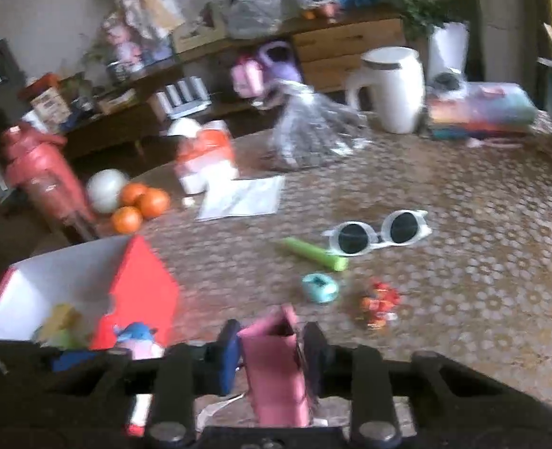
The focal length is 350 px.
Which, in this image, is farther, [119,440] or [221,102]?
[221,102]

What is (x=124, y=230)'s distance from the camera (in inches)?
22.47

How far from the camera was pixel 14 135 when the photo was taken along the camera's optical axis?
501 millimetres

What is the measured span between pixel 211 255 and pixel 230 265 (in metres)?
0.04

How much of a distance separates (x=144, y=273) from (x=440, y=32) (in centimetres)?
151.2

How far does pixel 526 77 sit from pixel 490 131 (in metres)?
1.14

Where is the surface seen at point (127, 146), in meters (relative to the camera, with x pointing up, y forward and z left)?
(0.508, 2.095, 0.938)

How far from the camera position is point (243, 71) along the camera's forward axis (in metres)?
1.61

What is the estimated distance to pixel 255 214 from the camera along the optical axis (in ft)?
1.70

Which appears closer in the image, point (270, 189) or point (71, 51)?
point (270, 189)

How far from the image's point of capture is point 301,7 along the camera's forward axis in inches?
58.67

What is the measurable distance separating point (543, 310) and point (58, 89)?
268.1 cm

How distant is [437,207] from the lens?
0.42 m

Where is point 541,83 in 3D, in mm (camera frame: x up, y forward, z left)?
(613, 1095, -1108)

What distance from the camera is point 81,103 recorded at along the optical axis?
6.672ft

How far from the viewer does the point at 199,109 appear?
1.84 m

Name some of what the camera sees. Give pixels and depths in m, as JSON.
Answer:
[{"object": "pink binder clip", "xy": [277, 374], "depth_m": 0.120}]

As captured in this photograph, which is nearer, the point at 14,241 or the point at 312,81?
the point at 312,81
